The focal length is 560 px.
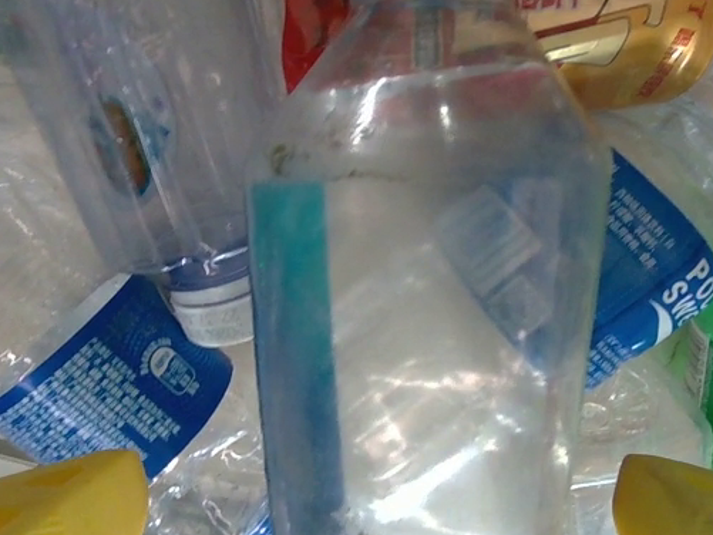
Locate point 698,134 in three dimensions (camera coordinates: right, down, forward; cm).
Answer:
(8.1, -3.1, 12.9)

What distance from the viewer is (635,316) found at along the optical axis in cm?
12.3

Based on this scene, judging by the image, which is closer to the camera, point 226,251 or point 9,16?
point 9,16

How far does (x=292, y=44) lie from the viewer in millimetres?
107

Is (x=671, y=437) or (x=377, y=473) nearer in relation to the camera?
(x=377, y=473)

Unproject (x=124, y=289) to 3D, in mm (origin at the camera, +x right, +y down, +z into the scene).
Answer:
(-60, 6, 147)

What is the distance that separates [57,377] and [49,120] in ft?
0.196

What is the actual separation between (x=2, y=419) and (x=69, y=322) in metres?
0.028

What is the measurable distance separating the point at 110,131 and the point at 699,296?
0.137 m

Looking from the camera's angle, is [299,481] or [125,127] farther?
[125,127]

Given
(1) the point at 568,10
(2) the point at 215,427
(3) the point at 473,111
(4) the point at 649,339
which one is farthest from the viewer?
(2) the point at 215,427

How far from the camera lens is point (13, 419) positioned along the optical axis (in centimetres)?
13.6

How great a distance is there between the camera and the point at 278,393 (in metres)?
0.092

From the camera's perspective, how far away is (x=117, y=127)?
0.124 m

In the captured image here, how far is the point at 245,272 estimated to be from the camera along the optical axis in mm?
146

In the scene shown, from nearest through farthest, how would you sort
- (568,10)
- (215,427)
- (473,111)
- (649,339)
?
(473,111) → (568,10) → (649,339) → (215,427)

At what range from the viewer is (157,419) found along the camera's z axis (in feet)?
0.478

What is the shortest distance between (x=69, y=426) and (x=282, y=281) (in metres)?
0.086

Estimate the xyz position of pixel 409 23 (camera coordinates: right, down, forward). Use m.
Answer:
(0.009, -0.039, 0.091)

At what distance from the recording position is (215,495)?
0.154 m

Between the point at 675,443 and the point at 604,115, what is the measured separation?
101 mm

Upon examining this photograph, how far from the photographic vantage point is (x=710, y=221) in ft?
0.415

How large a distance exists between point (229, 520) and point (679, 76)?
0.531 ft
